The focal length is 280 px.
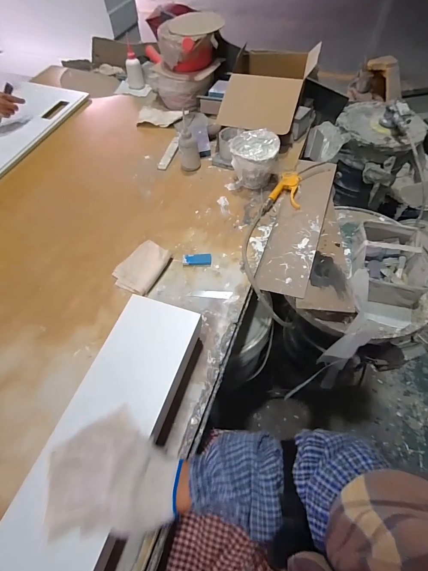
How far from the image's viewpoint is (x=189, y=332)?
19.62 inches

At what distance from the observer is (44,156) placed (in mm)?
1051

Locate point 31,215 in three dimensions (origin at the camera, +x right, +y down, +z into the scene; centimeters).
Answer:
(-49.5, -19.1, 76.7)

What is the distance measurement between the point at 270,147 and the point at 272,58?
542 mm

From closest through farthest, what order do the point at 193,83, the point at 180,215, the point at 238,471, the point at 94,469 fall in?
the point at 238,471 → the point at 94,469 → the point at 180,215 → the point at 193,83

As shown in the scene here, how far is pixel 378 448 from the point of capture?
3.764ft

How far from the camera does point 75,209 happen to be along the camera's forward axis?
797mm

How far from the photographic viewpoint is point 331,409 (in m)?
1.20

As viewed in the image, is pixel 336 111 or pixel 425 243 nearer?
pixel 336 111

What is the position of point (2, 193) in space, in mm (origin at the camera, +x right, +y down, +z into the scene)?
(-629, -274, 840)

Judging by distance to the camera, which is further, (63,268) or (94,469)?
(63,268)

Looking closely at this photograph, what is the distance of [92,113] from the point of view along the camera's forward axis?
115.4 centimetres

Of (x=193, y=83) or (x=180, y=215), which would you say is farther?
(x=193, y=83)

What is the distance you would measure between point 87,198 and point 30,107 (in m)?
0.53

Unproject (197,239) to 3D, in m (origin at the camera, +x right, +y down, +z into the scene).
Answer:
(-0.044, -0.119, 0.737)

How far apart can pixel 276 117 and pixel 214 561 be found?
1077mm

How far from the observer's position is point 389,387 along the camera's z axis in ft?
4.22

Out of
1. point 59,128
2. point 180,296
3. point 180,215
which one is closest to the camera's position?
point 180,296

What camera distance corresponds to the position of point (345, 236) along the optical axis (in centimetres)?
77.0

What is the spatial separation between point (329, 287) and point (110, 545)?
594mm

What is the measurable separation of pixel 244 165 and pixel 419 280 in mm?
505

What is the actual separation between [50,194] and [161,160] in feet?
1.16

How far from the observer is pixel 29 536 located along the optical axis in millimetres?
391
